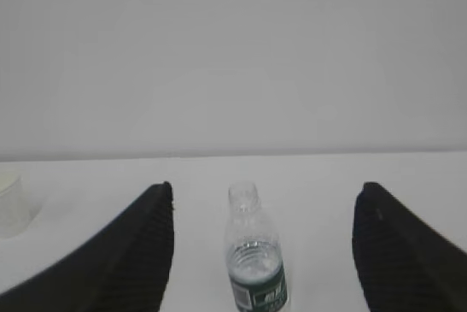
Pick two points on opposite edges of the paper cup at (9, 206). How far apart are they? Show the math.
Real size ≈ 9.9 cm
Edge pixels: (9, 172), (9, 237)
Size in pixels = 237 - 172 = 65 px
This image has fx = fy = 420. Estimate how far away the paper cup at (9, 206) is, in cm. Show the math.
Depth = focal length × real size / size in pixels = 420 × 9.9 / 65 = 64.0 cm
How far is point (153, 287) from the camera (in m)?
0.097
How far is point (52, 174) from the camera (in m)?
0.766
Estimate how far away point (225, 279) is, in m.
0.529
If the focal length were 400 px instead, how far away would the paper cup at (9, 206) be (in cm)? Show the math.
Depth = focal length × real size / size in pixels = 400 × 9.9 / 65 = 60.9 cm
